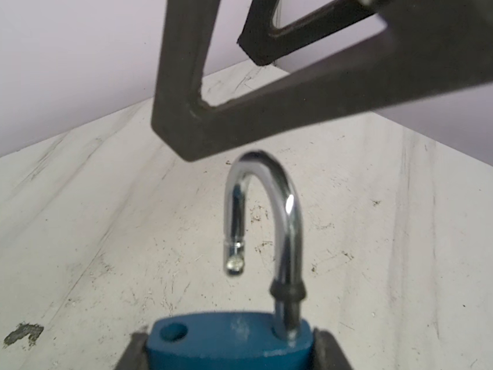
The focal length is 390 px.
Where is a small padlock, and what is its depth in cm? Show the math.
Position in the image: (227, 361)
Opposite edges: (153, 324), (300, 317)
Size in the image = √((300 - 153)² + (324 - 317)²) = 147 px
Physical size ≈ 3.4 cm
Distance = focal length · physical size / size in the image = 390 · 3.4 / 147 = 9.0 cm
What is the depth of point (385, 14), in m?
0.062
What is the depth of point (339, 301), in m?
0.387
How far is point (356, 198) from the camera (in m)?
0.506
